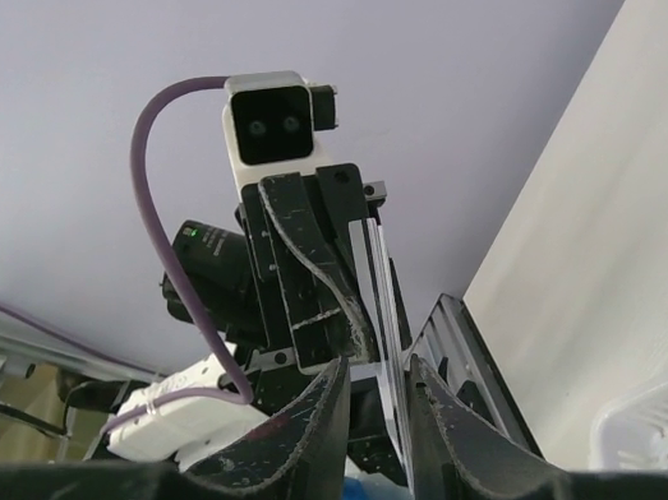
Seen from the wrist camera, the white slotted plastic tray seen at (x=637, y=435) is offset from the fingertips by 16.2 cm to the right.
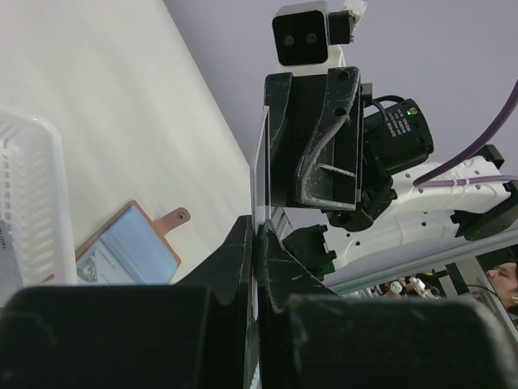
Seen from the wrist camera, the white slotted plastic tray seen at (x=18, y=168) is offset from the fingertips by 21.1 cm to the left.
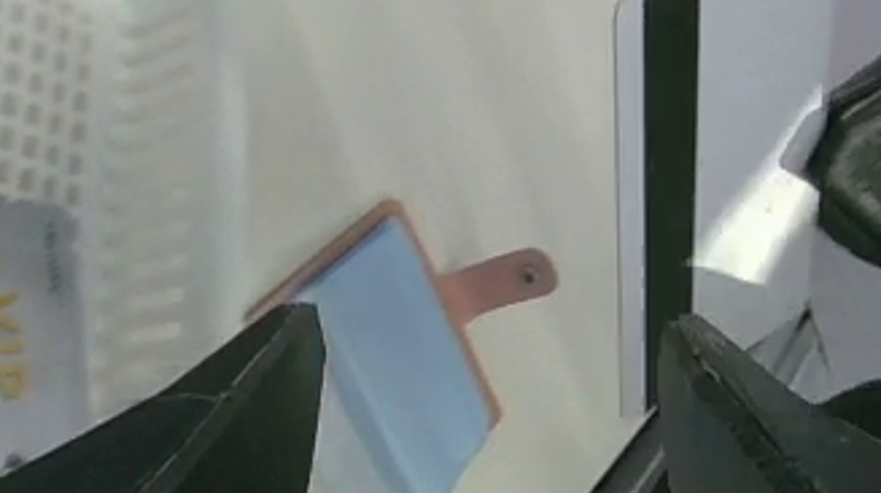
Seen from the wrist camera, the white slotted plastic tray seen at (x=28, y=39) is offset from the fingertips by 12.7 cm to the left.
